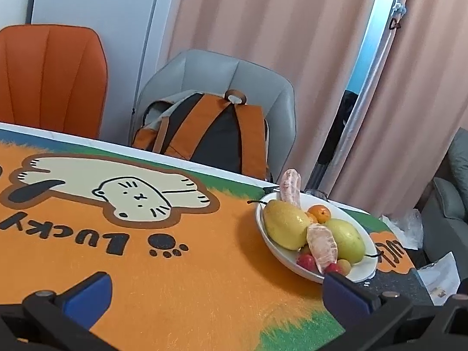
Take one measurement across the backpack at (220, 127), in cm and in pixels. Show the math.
Physical size ≈ 35.4 cm
Edge pixels: (147, 109), (268, 139)
Size in the image = sqrt((268 - 147)^2 + (139 - 109)^2) = 125 px
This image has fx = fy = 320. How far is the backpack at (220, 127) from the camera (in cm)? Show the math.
Distance from the camera = focal length * physical size / size in the image = 320 * 35.4 / 125 = 90.6 cm
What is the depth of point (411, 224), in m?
1.843
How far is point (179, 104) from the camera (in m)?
0.881
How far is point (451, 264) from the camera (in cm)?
142.2
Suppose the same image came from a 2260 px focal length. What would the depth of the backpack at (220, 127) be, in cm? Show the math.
Distance from the camera = focal length * physical size / size in the image = 2260 * 35.4 / 125 = 640.0 cm
